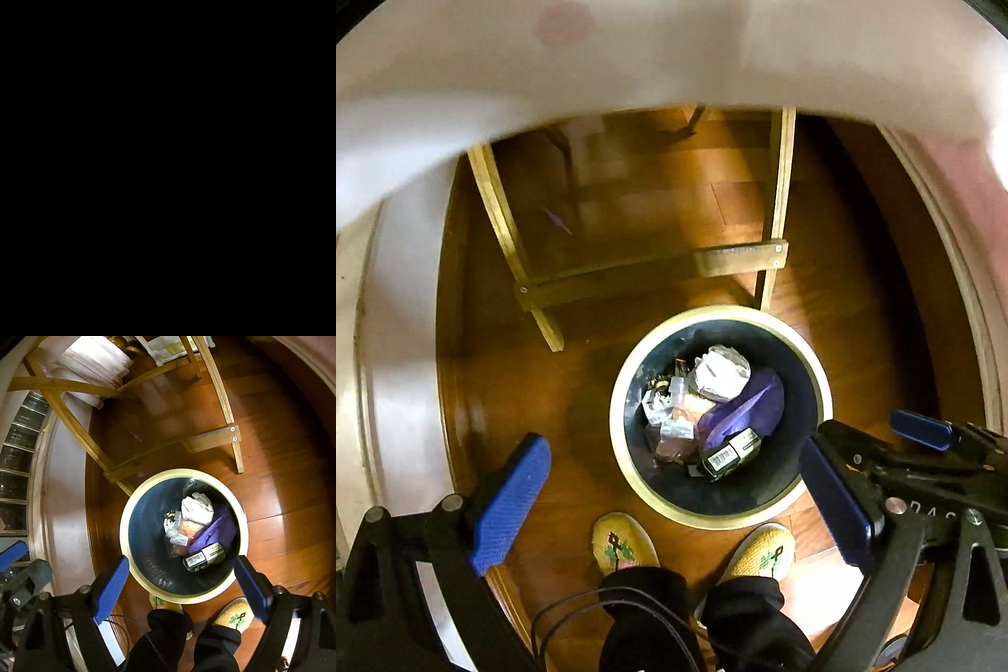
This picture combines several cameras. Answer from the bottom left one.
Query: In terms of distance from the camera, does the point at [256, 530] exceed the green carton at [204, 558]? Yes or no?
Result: yes
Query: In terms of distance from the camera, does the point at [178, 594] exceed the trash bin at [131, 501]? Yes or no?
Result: no
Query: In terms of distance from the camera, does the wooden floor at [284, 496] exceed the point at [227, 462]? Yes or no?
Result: no
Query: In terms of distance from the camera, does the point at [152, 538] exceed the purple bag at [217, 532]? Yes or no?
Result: yes
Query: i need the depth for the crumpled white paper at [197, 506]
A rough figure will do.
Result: Maybe 34 cm.
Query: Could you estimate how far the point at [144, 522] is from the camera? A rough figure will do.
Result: Somewhere near 36 cm.
